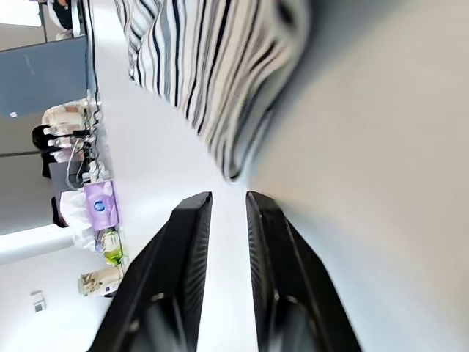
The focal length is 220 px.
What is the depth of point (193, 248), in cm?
6.3
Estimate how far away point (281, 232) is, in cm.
6.8
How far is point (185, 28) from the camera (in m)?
0.107
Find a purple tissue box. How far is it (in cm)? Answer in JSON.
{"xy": [100, 192], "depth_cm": 58.2}
